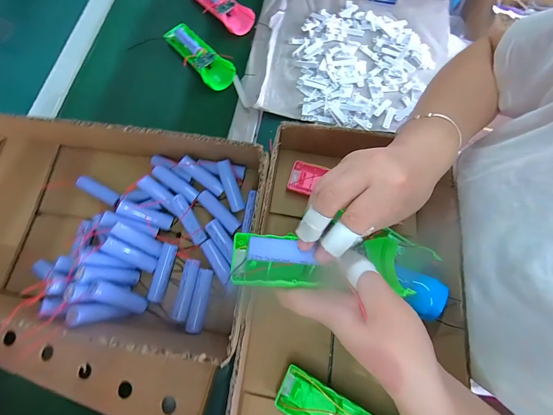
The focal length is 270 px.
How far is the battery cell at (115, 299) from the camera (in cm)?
30.6
